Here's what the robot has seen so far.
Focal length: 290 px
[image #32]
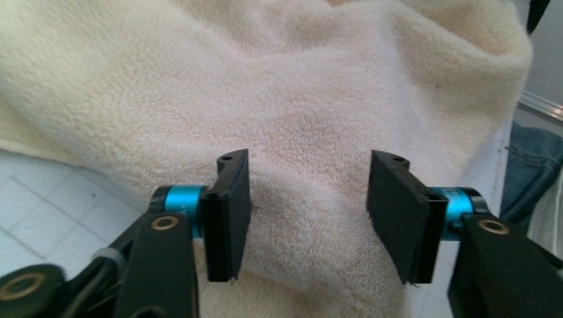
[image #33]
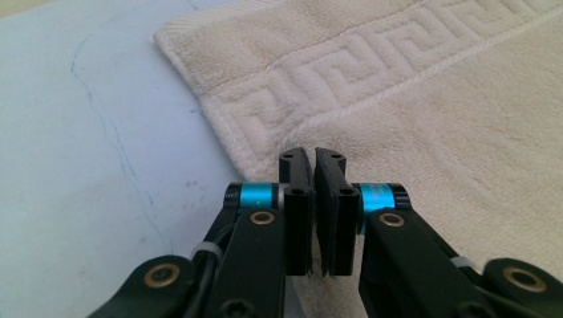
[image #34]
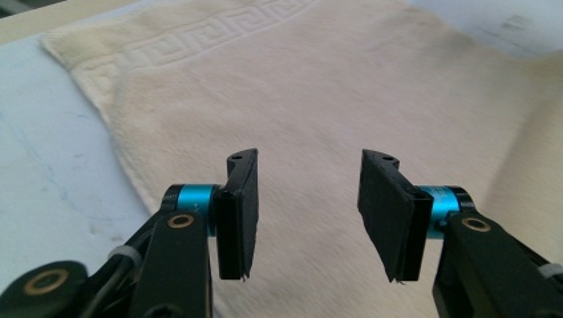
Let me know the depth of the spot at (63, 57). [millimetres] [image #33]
146

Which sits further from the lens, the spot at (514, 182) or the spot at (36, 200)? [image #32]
spot at (514, 182)

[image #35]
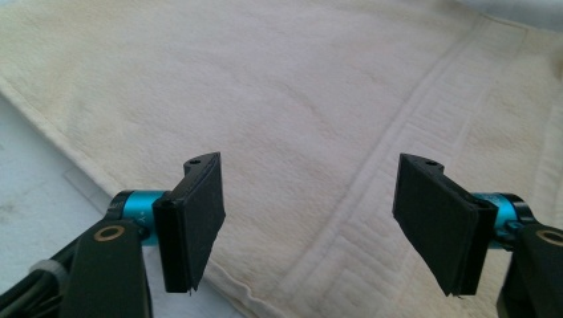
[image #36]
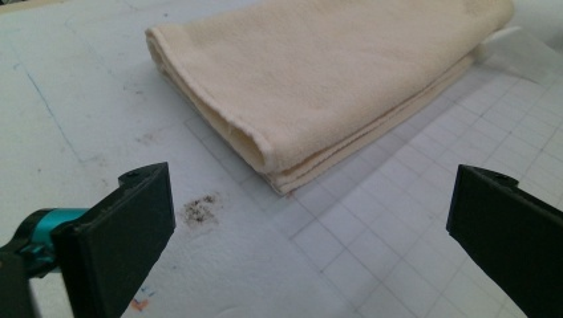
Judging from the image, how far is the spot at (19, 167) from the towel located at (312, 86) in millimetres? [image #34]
205

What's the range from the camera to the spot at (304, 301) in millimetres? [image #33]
81

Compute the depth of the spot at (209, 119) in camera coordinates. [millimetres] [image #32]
166

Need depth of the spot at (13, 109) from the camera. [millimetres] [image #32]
158

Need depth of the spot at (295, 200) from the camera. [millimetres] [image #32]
127

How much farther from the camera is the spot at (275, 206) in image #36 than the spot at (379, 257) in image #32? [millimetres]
60

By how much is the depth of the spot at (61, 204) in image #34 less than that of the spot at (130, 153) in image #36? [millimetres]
32

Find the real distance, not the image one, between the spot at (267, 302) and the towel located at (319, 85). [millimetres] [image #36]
152

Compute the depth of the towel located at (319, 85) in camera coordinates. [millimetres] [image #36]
218

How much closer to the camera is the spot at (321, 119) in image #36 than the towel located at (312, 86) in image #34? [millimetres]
56

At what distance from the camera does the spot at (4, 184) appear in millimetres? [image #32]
149

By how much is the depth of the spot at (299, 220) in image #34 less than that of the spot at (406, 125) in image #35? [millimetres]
29

